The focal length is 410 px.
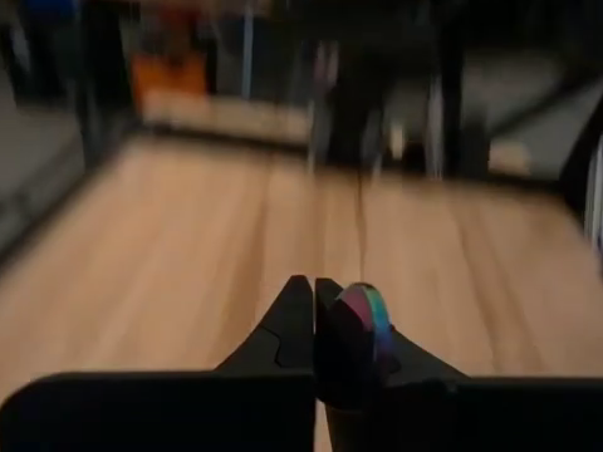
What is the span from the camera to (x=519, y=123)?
2.013ft

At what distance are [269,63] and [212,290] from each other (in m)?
3.049

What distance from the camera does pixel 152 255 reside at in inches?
18.49

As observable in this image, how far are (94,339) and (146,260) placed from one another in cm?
11.3

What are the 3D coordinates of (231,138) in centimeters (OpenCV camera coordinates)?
(-12.2, -15.1, 70.3)

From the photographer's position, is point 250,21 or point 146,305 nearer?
point 146,305

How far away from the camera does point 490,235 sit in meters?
0.585

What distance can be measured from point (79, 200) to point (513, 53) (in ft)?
1.715

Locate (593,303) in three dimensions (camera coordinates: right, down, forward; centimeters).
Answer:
(35.0, 9.3, 49.8)

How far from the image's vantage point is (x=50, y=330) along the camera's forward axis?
372 millimetres

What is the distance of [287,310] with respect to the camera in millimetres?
83

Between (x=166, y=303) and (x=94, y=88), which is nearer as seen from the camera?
(x=166, y=303)

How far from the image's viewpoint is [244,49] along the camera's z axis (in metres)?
2.803

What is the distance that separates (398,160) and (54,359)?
22.10 inches

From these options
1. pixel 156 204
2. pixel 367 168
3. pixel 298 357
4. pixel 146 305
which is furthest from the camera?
pixel 367 168

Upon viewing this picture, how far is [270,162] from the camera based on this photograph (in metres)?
0.679

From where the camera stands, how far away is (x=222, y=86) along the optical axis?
9.908 ft
